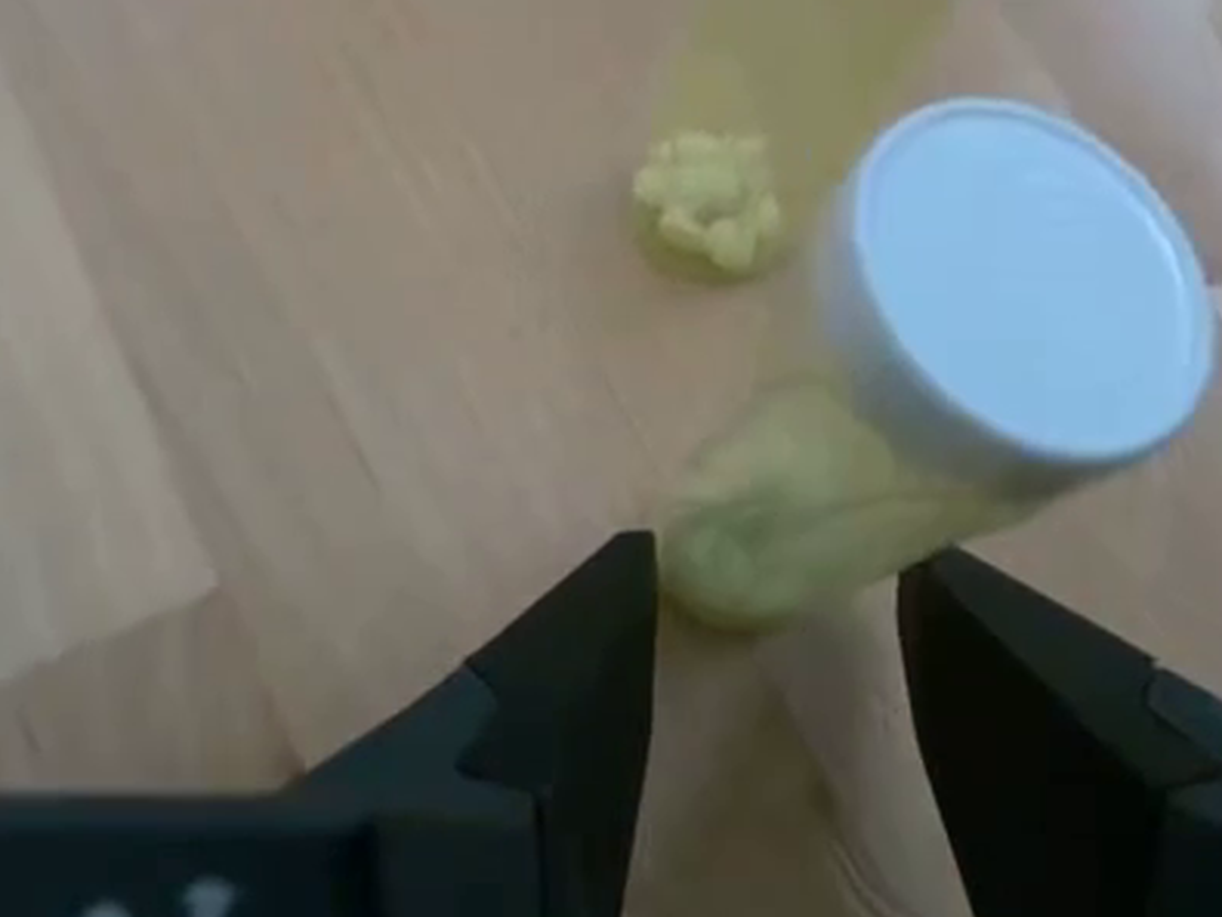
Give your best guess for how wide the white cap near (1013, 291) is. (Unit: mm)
roughly 24 mm
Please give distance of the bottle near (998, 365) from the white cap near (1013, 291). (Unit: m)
My estimate is 0.005 m.
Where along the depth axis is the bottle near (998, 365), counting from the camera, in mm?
Maybe 57 mm.
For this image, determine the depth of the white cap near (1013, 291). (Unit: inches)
That's 2.4 in.
